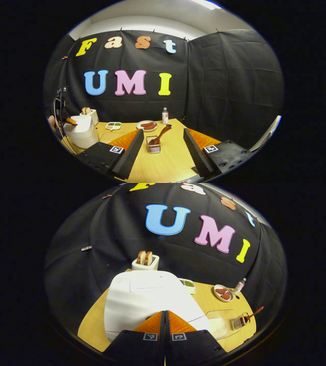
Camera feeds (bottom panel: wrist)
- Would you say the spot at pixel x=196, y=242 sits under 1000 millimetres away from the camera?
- Yep
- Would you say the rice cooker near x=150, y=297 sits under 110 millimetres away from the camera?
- Nope
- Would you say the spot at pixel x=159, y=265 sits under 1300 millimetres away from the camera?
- Yep
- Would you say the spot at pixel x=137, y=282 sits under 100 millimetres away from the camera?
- Nope
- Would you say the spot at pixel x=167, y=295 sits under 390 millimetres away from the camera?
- Yep
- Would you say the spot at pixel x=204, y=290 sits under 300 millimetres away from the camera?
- Nope
